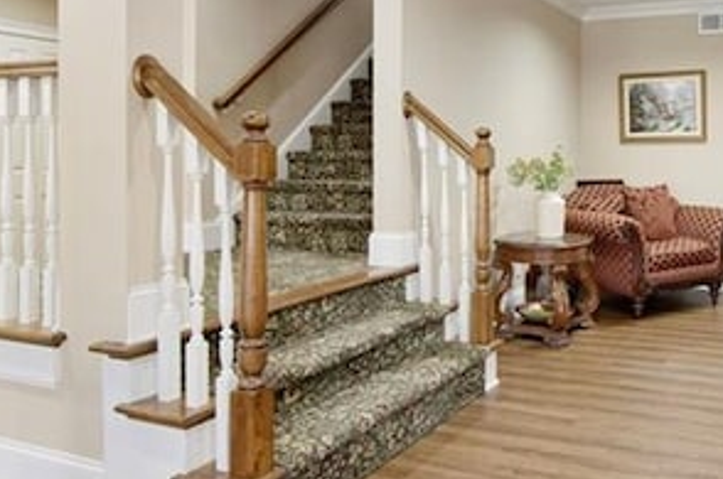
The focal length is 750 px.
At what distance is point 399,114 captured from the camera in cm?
356

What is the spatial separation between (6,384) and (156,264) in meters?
0.70

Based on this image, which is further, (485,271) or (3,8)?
(3,8)

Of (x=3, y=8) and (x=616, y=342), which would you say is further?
(x=3, y=8)

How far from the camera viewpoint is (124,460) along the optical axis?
242 centimetres

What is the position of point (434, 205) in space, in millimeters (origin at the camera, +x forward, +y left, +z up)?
(3803, -381, 178)

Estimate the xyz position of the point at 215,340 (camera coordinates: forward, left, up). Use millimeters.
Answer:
(2518, 433, -309)

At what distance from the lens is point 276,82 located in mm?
4959

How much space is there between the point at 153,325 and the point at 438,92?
206cm

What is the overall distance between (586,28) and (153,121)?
4737mm

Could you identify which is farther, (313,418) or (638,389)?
(638,389)

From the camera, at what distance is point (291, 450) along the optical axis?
2.38m

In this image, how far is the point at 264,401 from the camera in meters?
2.21

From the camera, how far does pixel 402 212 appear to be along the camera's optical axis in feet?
11.8

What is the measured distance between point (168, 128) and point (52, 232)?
0.54m

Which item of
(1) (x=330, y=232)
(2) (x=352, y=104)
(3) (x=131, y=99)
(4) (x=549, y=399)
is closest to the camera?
(3) (x=131, y=99)

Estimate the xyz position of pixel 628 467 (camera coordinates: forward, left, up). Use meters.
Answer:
(2.55, -0.94, -0.81)

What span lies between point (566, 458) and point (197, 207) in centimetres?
154

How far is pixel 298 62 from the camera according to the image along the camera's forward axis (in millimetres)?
5120

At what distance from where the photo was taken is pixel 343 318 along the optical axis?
321 cm

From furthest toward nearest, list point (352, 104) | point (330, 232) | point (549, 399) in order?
1. point (352, 104)
2. point (330, 232)
3. point (549, 399)

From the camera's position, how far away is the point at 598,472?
253 cm

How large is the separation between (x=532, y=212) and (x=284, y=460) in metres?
3.20
